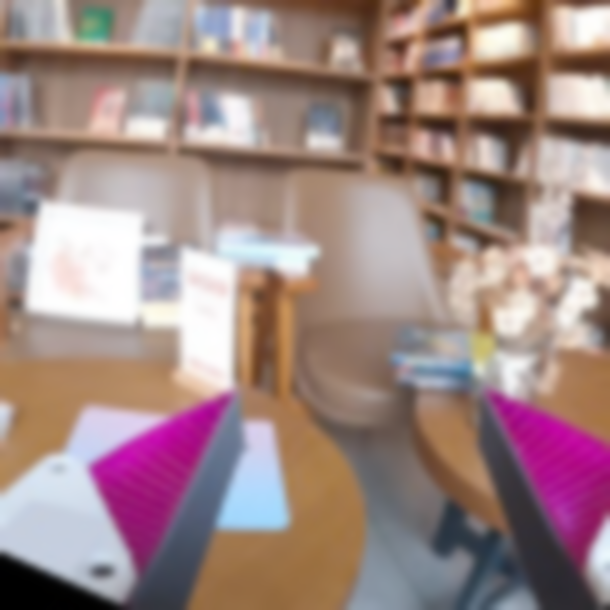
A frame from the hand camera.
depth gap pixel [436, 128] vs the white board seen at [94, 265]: 104 in
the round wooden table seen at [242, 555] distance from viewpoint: 17 in
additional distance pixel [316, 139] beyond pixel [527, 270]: 64 in
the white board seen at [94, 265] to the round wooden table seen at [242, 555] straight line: 36 in
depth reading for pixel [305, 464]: 23 in
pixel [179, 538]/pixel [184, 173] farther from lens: Pixel [184, 173]
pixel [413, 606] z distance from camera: 38 in
